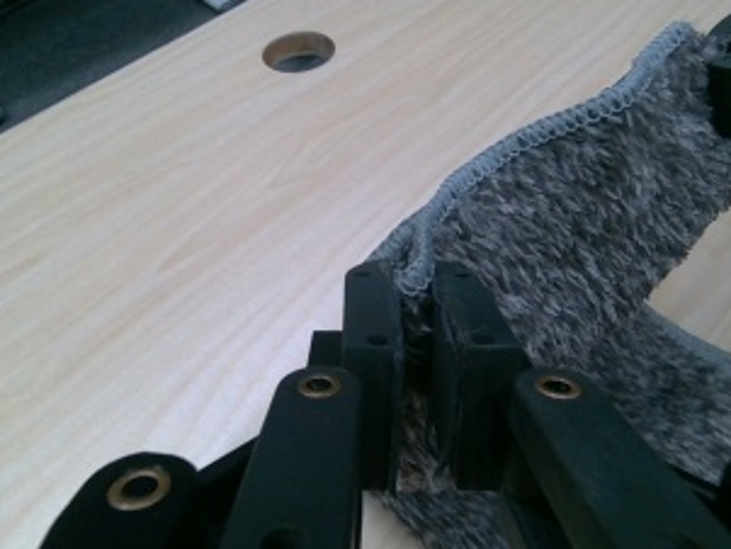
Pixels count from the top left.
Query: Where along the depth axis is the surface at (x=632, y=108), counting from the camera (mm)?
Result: 107 millimeters.
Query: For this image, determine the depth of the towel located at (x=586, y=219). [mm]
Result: 108 millimeters.
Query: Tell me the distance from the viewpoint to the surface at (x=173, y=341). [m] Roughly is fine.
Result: 0.23 meters.
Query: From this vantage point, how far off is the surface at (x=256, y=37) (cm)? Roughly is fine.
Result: 37 centimeters.
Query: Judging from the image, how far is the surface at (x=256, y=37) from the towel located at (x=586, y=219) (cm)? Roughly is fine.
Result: 33 centimeters.
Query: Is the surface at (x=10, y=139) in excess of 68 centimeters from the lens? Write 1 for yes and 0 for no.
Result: 0
